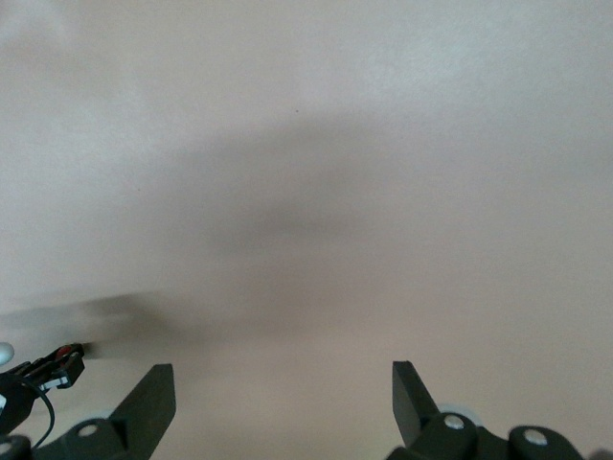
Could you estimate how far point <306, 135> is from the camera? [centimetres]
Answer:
I'd estimate 45.5 cm.
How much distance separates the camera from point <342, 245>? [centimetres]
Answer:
Maybe 49.6 cm.
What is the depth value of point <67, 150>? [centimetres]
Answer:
It's 50.9 cm away.
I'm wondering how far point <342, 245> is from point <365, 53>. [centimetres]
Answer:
Somewhere around 23.5 cm.
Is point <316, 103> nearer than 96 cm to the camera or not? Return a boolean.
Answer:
true
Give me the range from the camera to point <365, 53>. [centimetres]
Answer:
It's roughly 41.4 cm from the lens.
